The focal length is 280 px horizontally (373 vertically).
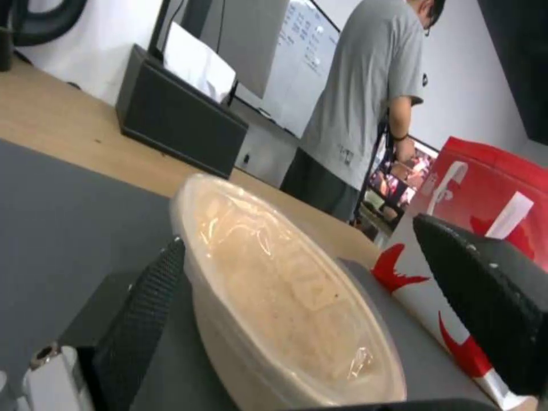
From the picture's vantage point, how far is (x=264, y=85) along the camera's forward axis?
5.154ft

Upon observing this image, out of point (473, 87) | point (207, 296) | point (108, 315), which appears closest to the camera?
point (108, 315)

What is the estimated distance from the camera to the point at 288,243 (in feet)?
0.871

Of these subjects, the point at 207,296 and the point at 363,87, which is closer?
the point at 207,296

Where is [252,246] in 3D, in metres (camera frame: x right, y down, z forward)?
(-0.019, 0.025, 0.247)

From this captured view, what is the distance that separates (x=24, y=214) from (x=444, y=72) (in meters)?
4.710

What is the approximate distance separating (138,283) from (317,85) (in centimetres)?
282.2

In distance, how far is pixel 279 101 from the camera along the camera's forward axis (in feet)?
8.549

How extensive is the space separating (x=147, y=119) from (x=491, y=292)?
0.445m

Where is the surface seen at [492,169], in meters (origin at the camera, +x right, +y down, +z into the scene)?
(0.364, -0.050, 0.456)

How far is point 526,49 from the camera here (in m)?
4.208

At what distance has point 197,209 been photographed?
20.8 cm

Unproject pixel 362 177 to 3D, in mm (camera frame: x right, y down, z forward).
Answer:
(396, -108, 1231)

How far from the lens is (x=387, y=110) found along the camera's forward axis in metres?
1.195

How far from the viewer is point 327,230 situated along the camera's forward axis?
0.710m

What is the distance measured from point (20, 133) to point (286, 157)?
110.22 inches

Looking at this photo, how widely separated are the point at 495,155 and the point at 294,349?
0.457 m

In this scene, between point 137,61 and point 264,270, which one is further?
point 137,61

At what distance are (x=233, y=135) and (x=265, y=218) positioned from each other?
271mm

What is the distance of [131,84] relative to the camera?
418mm

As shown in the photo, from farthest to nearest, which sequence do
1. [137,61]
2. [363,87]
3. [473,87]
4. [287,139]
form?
[473,87] → [287,139] → [363,87] → [137,61]

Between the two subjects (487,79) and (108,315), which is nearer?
(108,315)

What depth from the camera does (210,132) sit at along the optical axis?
0.483 m
